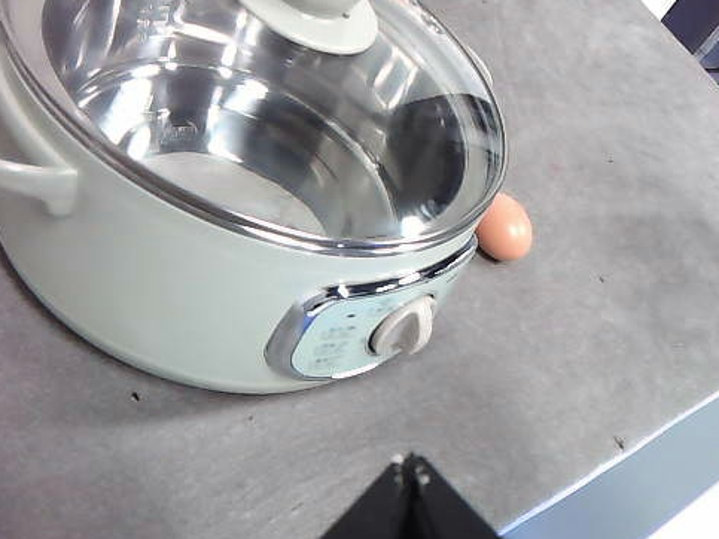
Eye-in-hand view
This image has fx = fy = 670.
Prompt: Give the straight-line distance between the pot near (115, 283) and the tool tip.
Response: around 20.7 cm

